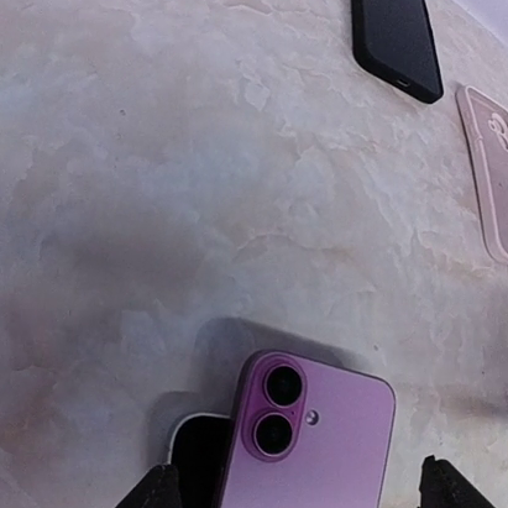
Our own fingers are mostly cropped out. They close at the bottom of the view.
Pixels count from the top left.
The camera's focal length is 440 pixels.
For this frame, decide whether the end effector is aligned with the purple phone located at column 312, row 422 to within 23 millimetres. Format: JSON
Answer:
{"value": false}
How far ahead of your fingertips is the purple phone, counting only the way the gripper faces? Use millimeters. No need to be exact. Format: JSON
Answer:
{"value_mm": 54}
